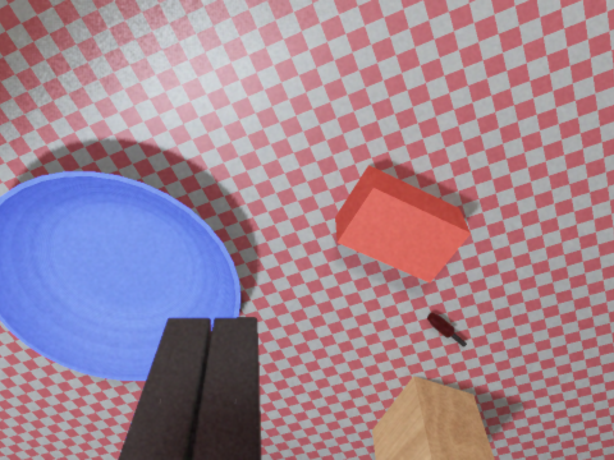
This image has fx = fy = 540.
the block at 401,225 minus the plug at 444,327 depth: -0.069 meters
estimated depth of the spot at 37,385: 0.427 meters
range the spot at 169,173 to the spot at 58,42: 0.092 meters
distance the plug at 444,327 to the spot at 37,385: 0.323 meters
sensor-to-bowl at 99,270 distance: 0.358 meters
